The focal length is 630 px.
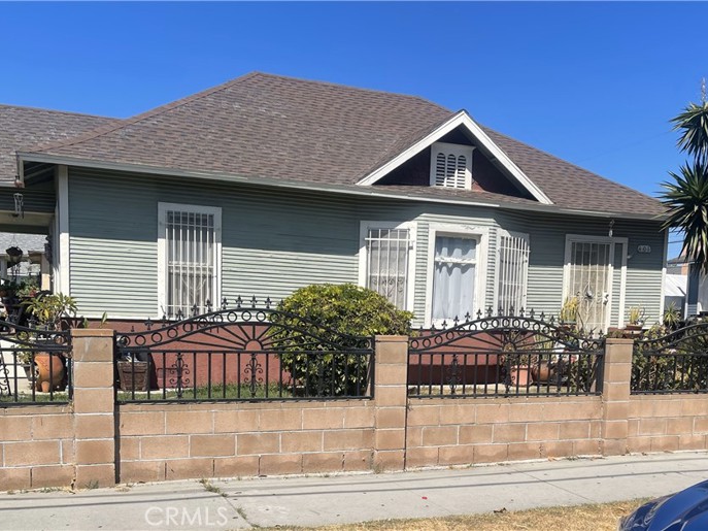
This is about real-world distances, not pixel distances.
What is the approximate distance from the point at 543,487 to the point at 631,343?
6.79 ft

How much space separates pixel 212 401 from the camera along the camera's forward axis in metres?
5.80

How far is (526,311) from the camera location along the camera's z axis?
12.1m

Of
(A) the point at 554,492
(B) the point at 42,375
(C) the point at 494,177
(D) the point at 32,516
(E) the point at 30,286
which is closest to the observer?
(D) the point at 32,516

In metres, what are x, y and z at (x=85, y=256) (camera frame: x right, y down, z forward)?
(-4.05, -0.14, 9.66)

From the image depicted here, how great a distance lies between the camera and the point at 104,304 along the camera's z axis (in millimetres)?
9795

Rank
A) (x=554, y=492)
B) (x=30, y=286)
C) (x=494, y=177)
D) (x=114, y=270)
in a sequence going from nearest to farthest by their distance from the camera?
(x=554, y=492)
(x=114, y=270)
(x=494, y=177)
(x=30, y=286)

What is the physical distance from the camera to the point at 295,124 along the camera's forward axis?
12188 mm

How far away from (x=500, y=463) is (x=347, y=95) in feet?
31.4

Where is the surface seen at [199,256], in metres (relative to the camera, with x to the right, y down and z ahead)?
(-2.47, -0.15, 10.19)

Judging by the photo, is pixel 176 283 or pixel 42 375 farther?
pixel 176 283

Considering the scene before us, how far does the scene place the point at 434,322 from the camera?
1102 centimetres

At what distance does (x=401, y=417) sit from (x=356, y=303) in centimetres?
158

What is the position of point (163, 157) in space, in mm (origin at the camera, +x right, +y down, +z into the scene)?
(-2939, -1674, 9854)

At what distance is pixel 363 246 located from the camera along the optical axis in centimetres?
1092

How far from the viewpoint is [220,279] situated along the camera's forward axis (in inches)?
405

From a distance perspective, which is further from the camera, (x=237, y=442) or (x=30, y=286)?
(x=30, y=286)

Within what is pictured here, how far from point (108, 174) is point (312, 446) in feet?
19.0

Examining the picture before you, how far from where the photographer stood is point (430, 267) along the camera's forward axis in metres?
10.8

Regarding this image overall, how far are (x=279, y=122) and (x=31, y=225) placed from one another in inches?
280

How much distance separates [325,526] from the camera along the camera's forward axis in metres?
4.80

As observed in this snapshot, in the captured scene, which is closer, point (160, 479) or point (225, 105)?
point (160, 479)

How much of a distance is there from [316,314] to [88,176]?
4.67 meters
